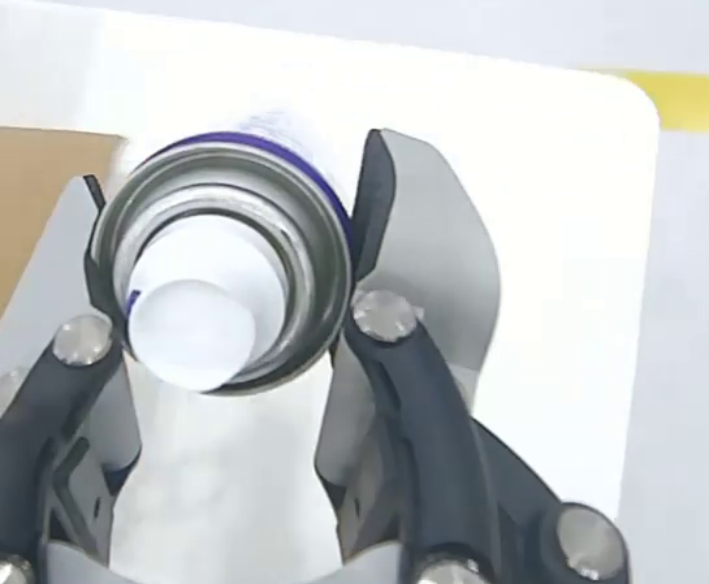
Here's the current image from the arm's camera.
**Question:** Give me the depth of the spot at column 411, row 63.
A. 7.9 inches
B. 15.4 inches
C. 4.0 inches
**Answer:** B. 15.4 inches

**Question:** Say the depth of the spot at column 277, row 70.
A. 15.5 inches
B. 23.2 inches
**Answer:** A. 15.5 inches

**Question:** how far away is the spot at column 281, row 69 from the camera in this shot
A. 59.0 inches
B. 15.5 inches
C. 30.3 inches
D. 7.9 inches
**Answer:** B. 15.5 inches

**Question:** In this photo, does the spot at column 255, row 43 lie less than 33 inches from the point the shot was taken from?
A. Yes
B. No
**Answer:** A. Yes

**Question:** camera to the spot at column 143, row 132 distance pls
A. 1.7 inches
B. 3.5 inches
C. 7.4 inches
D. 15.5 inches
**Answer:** D. 15.5 inches

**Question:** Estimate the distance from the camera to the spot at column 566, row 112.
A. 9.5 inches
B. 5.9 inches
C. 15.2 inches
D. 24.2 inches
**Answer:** C. 15.2 inches

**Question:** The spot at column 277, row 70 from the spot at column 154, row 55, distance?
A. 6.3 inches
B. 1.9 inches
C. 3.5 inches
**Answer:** C. 3.5 inches

